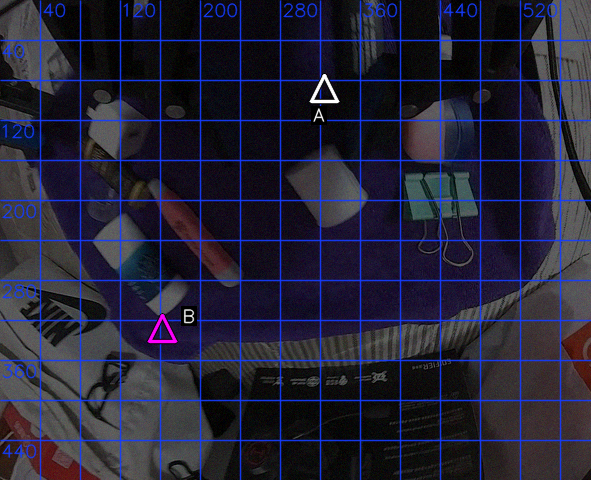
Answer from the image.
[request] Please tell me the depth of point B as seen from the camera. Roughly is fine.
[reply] 19 cm.
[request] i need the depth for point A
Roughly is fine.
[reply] 12 cm.
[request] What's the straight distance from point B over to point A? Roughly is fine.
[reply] 21 cm.
